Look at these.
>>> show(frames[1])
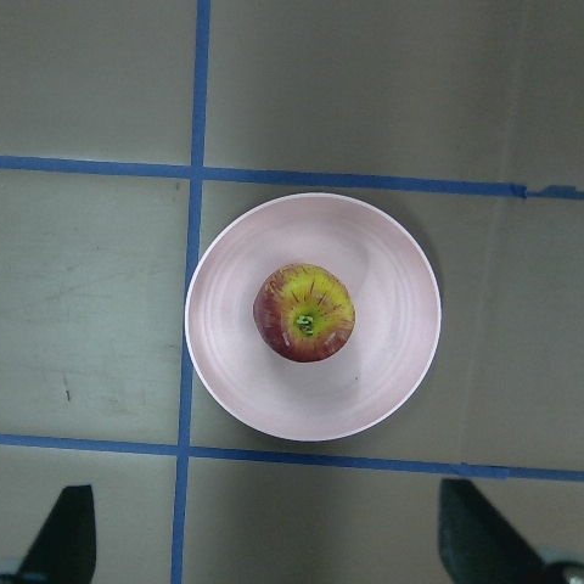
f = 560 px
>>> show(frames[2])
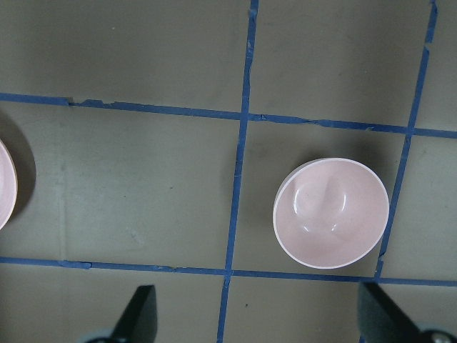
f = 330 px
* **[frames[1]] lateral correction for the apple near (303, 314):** right
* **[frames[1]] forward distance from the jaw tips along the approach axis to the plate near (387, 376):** 11.7 in
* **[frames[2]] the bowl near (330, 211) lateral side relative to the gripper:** right
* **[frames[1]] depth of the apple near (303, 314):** 15.5 in
